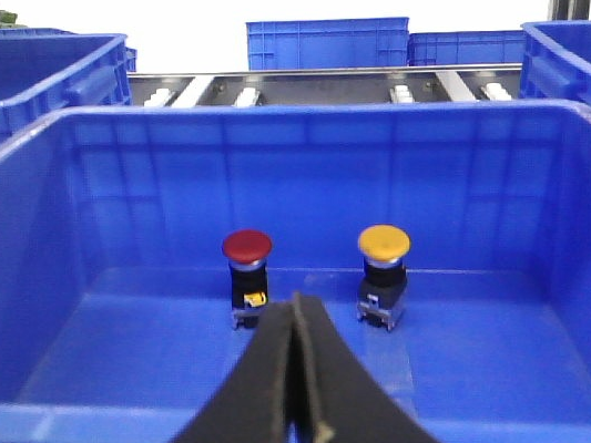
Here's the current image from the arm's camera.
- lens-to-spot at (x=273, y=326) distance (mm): 100
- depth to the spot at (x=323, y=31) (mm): 1449
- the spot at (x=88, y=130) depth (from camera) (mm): 456
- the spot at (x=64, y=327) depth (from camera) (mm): 456
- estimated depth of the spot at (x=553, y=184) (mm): 451
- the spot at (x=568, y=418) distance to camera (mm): 374
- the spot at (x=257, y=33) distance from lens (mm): 1452
